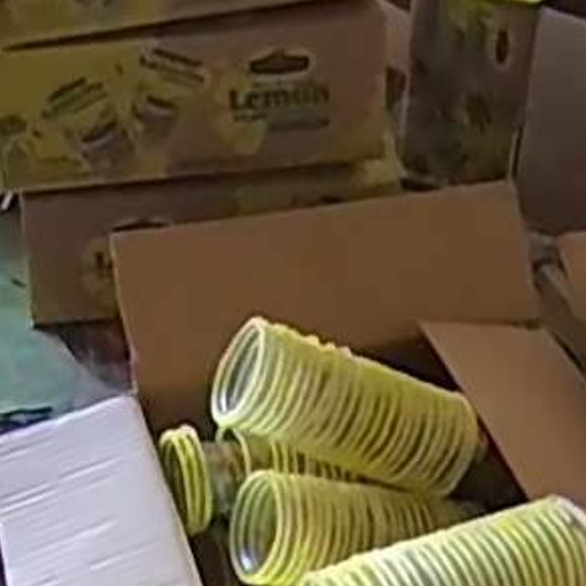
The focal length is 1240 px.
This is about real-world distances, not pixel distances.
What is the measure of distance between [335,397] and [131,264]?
210 millimetres

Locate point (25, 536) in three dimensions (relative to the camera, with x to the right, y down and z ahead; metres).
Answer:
(-0.182, 0.166, 0.834)

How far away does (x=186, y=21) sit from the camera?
1004mm

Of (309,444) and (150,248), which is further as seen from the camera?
(150,248)

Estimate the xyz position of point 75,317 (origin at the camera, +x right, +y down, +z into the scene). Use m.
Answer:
(-0.196, 0.022, 1.106)

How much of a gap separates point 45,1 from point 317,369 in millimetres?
380

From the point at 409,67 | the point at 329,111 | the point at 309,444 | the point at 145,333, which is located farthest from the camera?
the point at 409,67

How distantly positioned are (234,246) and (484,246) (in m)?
0.19

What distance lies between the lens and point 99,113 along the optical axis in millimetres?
1026

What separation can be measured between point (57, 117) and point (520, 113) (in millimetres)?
481

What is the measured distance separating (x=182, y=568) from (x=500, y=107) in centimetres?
65.2

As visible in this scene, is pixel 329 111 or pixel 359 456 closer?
pixel 359 456

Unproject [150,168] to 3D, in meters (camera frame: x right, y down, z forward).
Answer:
(-0.121, -0.105, 1.041)

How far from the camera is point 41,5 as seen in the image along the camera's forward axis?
3.169ft

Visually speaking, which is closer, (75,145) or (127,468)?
(127,468)

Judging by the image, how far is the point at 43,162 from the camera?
3.352ft

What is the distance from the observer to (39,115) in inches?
39.26

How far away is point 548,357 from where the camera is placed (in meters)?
0.98

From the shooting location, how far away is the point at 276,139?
41.81 inches

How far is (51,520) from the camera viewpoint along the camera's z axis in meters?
0.84

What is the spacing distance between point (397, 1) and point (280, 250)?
1.445 feet

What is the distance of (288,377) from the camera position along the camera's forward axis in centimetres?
80.1

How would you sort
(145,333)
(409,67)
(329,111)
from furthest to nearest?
(409,67), (329,111), (145,333)
